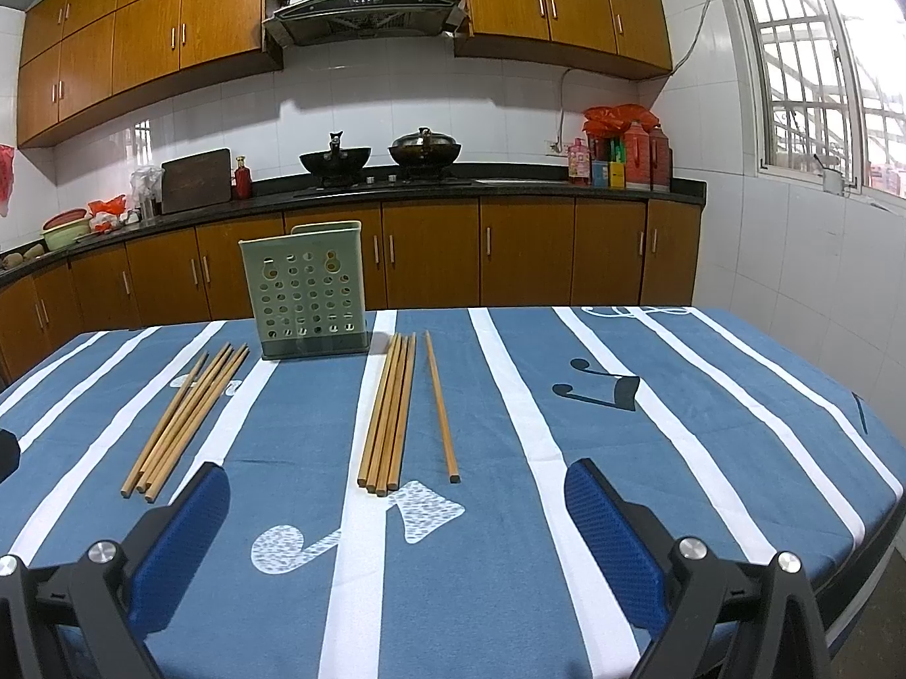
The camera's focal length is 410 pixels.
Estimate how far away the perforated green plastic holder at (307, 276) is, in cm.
46.8
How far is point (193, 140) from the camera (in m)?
1.783
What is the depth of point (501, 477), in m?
0.272
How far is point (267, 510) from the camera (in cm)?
25.1
